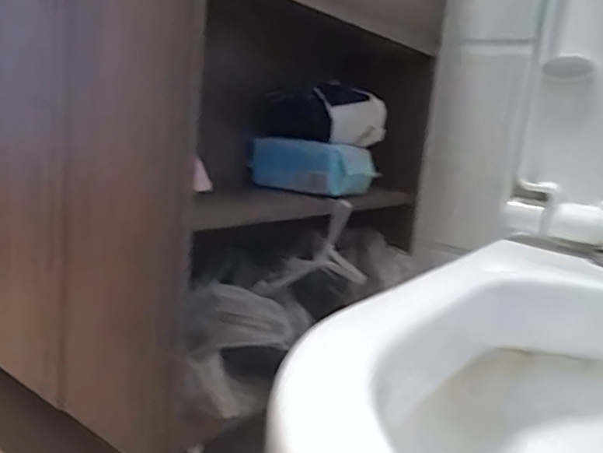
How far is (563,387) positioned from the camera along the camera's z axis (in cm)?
41.2

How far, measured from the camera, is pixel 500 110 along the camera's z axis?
610mm

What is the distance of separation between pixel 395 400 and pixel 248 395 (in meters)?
0.177

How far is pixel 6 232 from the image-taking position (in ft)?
1.980

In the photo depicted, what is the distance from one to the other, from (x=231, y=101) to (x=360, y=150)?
0.622 feet

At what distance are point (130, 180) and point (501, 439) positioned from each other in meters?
0.383

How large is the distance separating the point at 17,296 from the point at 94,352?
140mm

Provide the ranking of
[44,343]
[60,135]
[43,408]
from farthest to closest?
1. [43,408]
2. [44,343]
3. [60,135]

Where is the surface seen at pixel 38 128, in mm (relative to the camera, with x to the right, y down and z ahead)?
(-267, -100, 545)

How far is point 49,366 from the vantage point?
581 mm

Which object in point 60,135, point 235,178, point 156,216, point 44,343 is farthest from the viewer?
point 235,178

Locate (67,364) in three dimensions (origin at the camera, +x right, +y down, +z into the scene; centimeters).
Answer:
(-24.5, 14.5, 56.3)

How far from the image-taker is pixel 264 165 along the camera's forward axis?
71.9 cm

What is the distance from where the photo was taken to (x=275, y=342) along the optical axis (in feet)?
1.970

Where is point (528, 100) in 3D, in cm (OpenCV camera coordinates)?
(22.7, -12.6, 53.7)

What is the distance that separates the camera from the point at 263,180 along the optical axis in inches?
28.50

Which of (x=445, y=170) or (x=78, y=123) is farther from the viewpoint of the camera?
(x=445, y=170)

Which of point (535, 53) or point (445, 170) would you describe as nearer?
point (535, 53)

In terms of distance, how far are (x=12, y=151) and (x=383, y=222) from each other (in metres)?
0.507

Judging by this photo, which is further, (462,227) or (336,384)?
(462,227)

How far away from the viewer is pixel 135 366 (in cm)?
50.9

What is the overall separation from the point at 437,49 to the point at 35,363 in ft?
2.136

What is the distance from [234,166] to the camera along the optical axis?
2.415ft
